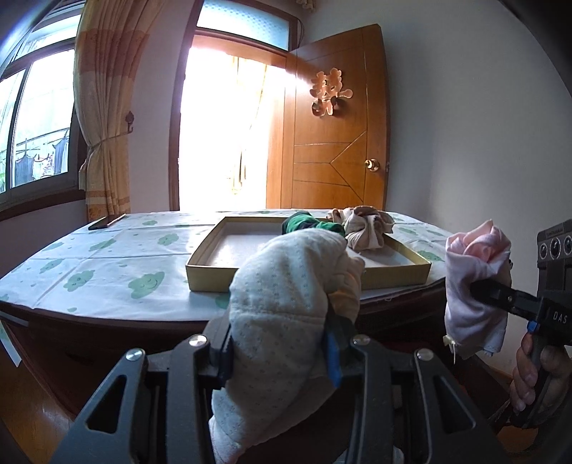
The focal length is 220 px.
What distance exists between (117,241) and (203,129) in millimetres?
2207

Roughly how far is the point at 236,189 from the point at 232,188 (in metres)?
0.04

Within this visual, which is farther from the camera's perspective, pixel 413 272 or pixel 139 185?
pixel 139 185

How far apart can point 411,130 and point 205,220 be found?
95.5 centimetres

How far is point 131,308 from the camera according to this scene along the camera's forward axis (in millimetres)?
165

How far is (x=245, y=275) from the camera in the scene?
0.10m

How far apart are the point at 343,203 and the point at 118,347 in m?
1.12

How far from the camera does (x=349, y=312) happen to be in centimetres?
11.3

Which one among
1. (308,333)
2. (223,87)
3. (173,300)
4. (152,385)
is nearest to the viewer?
(152,385)

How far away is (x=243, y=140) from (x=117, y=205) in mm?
1886

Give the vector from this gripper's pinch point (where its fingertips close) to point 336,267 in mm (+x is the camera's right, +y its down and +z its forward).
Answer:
(32, -23, -12)

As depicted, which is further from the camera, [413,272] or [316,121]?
[316,121]

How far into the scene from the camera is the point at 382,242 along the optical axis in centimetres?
32.7

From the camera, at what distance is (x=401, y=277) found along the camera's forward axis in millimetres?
228

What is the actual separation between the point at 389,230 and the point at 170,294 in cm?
32.5

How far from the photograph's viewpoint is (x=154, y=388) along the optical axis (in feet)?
0.20

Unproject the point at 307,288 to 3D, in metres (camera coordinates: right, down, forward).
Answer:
(0.013, 0.020, 0.098)

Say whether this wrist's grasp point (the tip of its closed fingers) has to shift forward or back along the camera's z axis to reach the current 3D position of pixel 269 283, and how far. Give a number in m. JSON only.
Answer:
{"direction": "back", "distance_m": 0.032}

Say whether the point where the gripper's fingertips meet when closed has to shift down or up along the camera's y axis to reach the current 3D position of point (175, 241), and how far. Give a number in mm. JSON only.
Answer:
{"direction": "up", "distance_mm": 41}

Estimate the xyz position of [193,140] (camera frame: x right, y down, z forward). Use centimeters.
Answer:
(-92.3, -114.1, 205.5)

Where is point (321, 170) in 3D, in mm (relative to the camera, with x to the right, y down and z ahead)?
(234, -421, 1161)

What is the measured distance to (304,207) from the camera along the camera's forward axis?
1317 mm

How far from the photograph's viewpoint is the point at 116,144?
72.5cm

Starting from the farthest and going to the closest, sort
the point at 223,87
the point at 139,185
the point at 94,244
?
the point at 223,87
the point at 139,185
the point at 94,244

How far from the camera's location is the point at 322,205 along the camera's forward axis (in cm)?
121.1

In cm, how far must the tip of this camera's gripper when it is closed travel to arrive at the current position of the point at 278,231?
29.9
